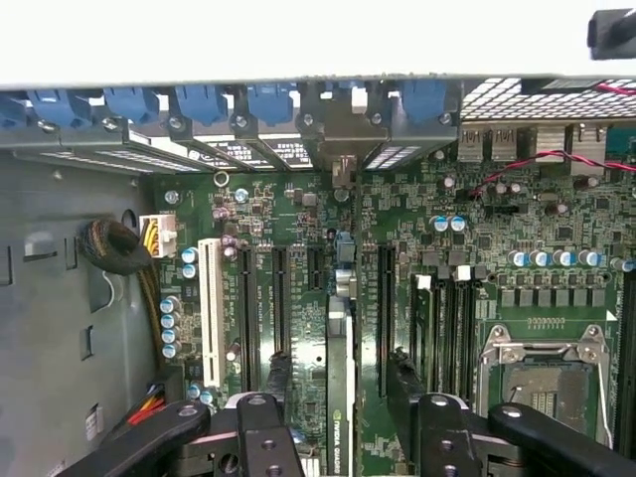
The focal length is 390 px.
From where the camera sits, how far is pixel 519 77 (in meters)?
0.08

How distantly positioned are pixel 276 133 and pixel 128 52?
49mm

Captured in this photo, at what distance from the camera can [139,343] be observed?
0.22 metres

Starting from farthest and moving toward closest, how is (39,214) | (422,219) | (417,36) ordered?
(422,219) > (39,214) > (417,36)

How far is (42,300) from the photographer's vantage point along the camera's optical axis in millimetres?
151

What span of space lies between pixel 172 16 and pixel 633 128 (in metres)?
0.23

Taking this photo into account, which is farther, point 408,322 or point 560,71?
point 408,322

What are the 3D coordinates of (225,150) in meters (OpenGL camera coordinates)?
(-0.035, 0.036, -0.150)

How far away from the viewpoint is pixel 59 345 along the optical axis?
16.0 cm

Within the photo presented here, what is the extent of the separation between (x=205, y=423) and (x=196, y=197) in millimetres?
159

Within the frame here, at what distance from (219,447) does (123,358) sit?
5.70 inches

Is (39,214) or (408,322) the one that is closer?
(39,214)

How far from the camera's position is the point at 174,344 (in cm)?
23.3

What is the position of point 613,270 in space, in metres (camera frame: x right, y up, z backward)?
(0.173, -0.016, -0.226)

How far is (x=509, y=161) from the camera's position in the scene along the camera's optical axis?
20.8cm

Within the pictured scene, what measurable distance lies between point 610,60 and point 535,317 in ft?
0.61

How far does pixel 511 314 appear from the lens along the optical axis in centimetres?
22.9

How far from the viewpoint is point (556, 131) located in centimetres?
19.2

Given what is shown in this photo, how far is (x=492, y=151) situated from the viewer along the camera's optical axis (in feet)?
0.68

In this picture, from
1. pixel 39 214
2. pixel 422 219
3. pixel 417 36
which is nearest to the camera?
pixel 417 36

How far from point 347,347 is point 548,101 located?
12.9cm

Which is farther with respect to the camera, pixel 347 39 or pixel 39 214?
pixel 39 214

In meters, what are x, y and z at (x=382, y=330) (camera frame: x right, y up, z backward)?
(0.038, -0.051, -0.230)
